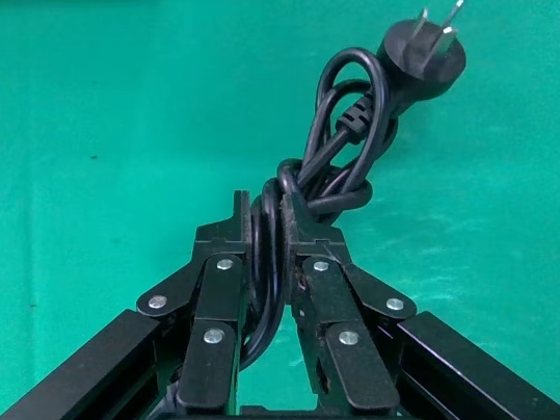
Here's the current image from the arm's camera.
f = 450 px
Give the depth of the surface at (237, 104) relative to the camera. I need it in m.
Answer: Somewhere near 0.256 m.
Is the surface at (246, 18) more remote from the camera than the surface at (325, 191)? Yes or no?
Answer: yes
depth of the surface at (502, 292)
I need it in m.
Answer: It's about 0.253 m away.
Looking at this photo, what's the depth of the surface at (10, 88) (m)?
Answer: It's about 0.270 m away.
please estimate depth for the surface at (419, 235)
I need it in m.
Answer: I'd estimate 0.254 m.
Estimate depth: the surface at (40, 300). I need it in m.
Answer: Approximately 0.282 m.
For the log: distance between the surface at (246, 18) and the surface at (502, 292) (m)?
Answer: It comes to 0.205 m.
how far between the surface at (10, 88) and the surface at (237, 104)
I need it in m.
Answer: Somewhere around 0.147 m.
